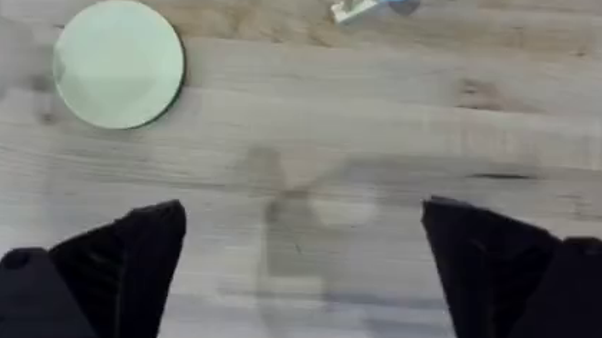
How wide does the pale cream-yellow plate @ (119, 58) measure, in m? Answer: 0.117 m
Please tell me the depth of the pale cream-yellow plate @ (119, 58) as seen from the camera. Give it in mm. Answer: 468 mm
